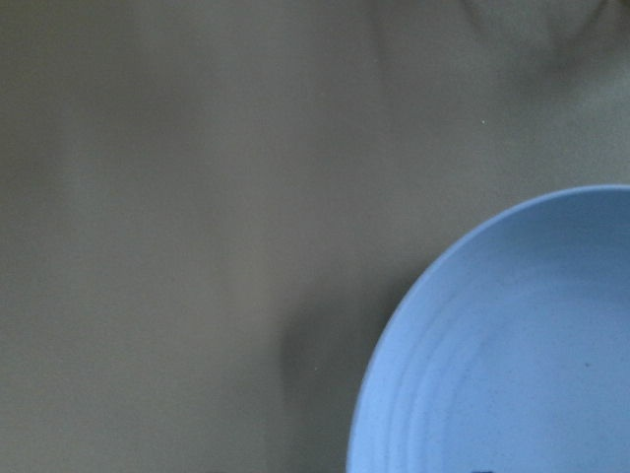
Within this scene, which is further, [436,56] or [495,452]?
[436,56]

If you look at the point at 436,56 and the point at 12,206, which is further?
the point at 436,56

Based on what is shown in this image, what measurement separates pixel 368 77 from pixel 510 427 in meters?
0.167

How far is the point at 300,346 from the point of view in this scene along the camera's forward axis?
19.3 cm

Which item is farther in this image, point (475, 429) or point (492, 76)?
point (492, 76)

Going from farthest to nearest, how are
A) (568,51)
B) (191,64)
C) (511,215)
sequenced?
(568,51) > (191,64) > (511,215)

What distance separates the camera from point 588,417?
19.9cm

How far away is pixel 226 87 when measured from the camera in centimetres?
20.4

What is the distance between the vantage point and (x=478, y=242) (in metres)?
0.184

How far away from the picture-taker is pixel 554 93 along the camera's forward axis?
0.221 meters

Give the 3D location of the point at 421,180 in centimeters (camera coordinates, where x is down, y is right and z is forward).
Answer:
(-2.7, 4.8, 20.8)

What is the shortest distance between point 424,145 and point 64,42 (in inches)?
6.53

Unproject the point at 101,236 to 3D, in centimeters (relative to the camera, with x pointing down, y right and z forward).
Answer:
(-0.1, -8.9, 19.1)

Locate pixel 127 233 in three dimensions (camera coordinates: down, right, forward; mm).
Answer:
(-3, -79, 192)

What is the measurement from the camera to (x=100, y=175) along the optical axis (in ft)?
0.635

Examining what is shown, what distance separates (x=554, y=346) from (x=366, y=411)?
9.2 centimetres

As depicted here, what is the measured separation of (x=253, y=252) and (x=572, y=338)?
146 mm

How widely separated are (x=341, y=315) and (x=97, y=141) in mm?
128

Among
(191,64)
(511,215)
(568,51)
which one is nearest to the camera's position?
(511,215)

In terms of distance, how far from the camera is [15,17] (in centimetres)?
19.9

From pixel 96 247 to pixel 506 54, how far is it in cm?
20.7

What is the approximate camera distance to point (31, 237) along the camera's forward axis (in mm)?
188

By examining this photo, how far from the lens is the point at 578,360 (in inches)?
7.97
